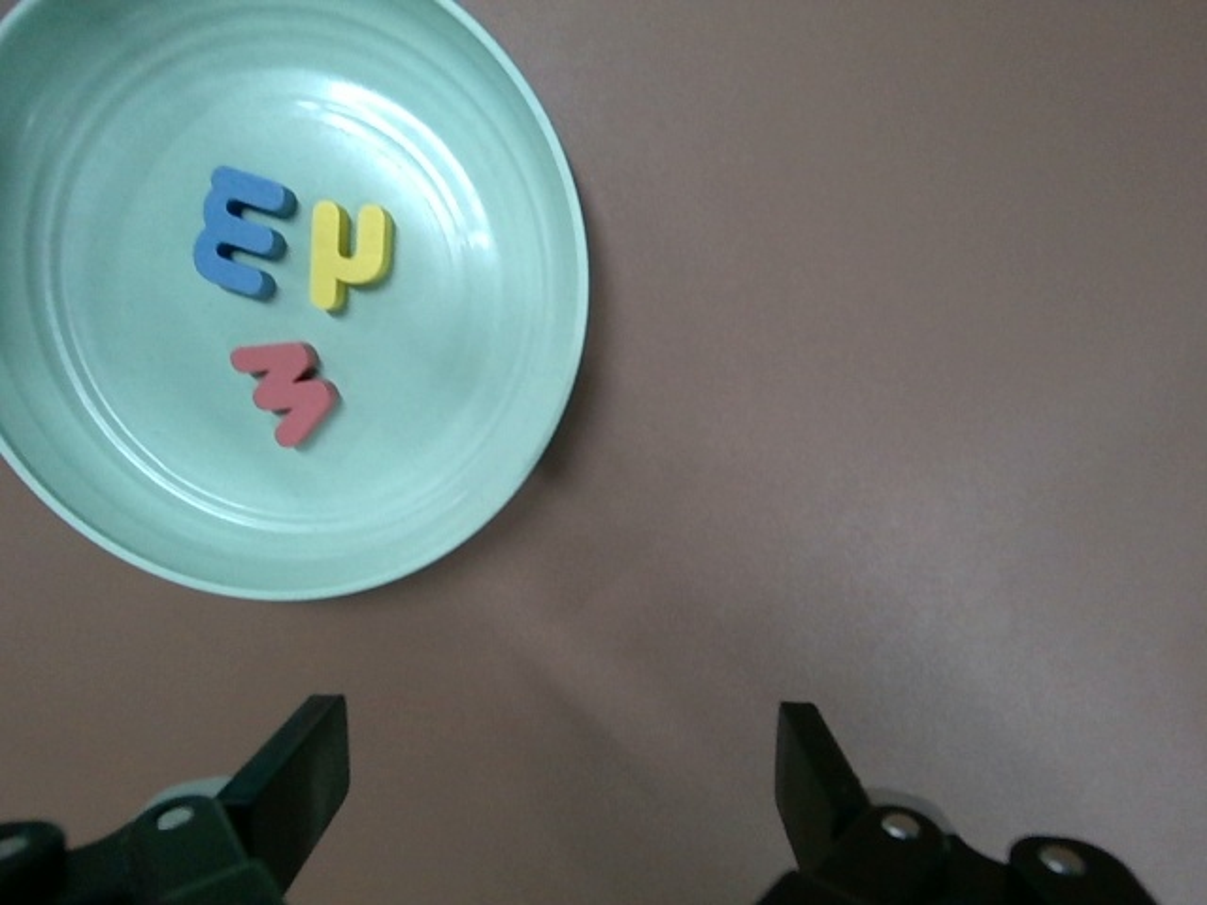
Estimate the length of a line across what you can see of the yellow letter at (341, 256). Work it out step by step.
Physical span: about 2.5 cm
Edges: (314, 256), (393, 256)
Span in the image = 393 - 314 = 79 px
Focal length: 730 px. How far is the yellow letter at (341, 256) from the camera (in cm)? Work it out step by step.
Distance = focal length * physical span / span in the image = 730 * 2.5 / 79 = 23.1 cm
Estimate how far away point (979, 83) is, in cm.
23.7
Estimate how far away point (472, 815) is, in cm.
27.9
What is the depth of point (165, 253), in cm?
24.1
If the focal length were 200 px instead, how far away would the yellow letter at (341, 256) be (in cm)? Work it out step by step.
Distance = focal length * physical span / span in the image = 200 * 2.5 / 79 = 6.3 cm
